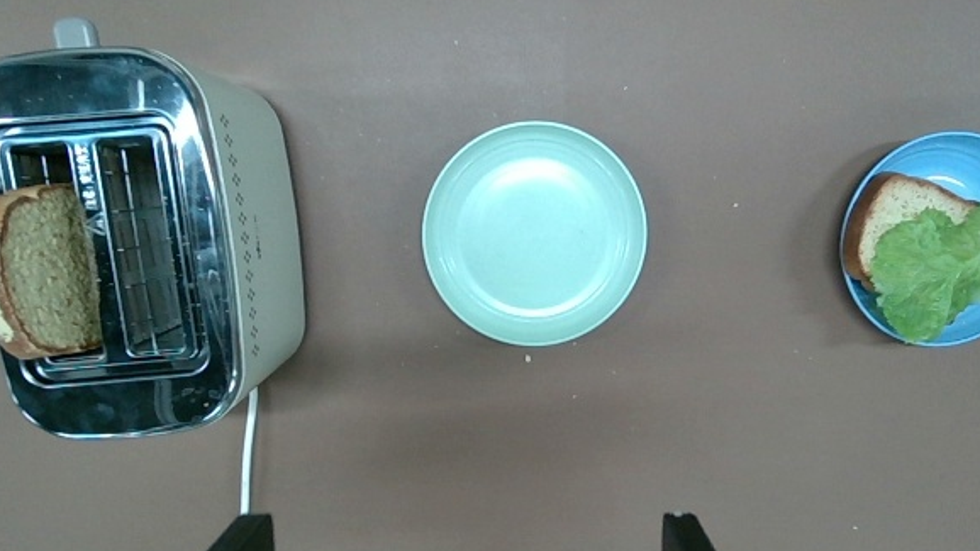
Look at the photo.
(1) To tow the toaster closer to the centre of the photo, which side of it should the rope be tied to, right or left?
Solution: right
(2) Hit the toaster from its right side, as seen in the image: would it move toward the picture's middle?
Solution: no
